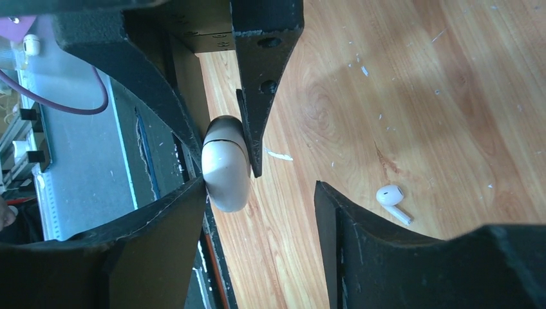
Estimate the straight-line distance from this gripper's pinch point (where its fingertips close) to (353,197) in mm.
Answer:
108

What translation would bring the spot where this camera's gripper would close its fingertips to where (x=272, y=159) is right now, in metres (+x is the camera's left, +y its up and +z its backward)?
(-0.008, 0.011, -0.122)

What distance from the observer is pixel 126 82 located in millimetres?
104

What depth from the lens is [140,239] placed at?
74 millimetres

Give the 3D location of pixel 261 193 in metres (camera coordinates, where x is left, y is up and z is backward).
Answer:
(0.009, -0.041, -0.280)

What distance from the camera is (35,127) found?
0.66 m

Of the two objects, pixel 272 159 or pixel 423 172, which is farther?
pixel 272 159

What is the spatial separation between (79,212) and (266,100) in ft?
1.91

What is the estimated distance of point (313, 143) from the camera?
0.24m

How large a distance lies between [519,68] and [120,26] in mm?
211

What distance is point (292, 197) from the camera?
0.26 metres

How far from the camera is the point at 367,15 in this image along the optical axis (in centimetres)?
21.3

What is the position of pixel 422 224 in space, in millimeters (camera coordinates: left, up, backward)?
(-109, -52, -197)

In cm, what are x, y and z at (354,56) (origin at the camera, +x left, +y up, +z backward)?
(-6.8, 7.7, -22.0)

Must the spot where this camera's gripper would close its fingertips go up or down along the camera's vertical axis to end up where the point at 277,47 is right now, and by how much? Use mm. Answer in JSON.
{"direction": "up", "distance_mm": 53}

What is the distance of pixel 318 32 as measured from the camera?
238 mm

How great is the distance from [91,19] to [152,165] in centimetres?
33.6

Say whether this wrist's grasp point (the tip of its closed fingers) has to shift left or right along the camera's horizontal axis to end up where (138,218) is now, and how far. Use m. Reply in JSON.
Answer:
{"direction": "left", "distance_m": 0.037}

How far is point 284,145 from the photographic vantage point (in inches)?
10.33

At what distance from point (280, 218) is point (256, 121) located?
6.08 inches

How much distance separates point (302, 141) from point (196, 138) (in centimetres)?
12.8

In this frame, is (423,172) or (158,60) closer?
(158,60)

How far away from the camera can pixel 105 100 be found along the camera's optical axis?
411 millimetres

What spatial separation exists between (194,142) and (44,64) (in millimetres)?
705

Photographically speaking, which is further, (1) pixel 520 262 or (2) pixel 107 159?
(2) pixel 107 159

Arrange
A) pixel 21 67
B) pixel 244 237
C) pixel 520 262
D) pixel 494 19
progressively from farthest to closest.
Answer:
pixel 21 67 > pixel 244 237 > pixel 494 19 > pixel 520 262

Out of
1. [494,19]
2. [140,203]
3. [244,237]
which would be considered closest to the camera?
[494,19]
